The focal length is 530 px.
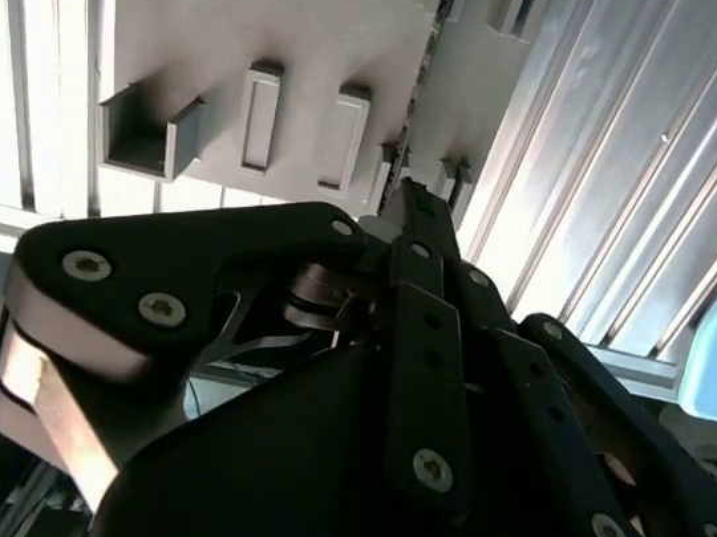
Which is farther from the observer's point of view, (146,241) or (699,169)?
(699,169)

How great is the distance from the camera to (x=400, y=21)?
10.15 inches

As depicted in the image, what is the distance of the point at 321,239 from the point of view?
11.0 cm

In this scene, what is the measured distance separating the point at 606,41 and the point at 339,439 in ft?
0.886

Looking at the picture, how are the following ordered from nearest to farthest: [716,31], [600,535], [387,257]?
[600,535], [387,257], [716,31]

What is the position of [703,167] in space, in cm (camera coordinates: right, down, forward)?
(20.2, -5.9, 29.6)

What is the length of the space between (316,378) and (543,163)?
0.848 ft

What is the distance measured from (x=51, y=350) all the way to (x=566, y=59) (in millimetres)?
274

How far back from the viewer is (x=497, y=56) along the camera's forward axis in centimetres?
26.4

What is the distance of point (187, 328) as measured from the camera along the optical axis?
76 mm

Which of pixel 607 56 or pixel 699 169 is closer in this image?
pixel 607 56

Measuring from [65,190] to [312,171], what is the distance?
0.510 feet

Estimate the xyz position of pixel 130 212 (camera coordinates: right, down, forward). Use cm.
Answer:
(-14.6, -3.6, 34.3)

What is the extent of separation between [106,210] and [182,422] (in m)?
0.301

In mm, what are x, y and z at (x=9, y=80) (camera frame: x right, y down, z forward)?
(-191, -104, 290)

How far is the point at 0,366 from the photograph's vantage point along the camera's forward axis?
0.281 feet

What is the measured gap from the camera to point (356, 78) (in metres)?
0.273

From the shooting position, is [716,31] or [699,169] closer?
[716,31]

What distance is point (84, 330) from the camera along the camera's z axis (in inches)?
2.80

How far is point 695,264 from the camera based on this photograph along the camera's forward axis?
13.08 inches

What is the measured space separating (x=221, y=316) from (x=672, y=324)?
35.9 centimetres

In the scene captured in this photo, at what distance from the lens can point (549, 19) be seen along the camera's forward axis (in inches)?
10.16

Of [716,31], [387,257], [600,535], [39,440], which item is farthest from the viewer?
[716,31]
